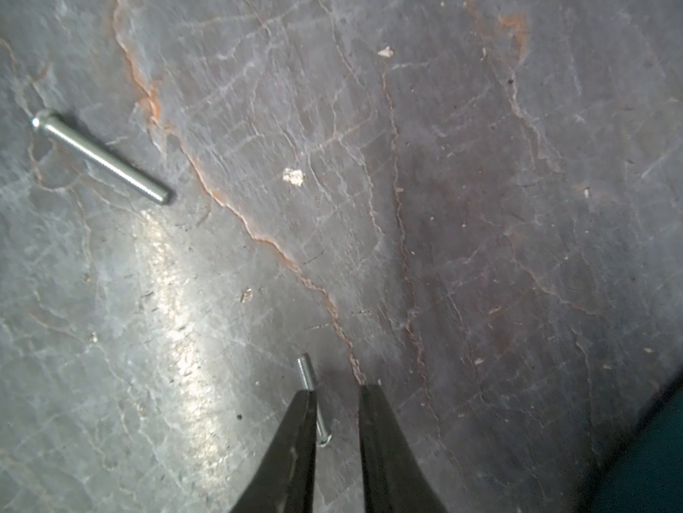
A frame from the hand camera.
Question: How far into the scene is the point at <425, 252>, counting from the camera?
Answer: Somewhere near 12.2 centimetres.

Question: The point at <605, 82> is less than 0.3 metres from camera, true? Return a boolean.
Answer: true

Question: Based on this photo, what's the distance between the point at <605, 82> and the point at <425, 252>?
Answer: 11.4 centimetres or so.

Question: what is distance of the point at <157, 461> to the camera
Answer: Depth: 10.9 centimetres.

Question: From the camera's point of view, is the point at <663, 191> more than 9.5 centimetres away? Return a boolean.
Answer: true

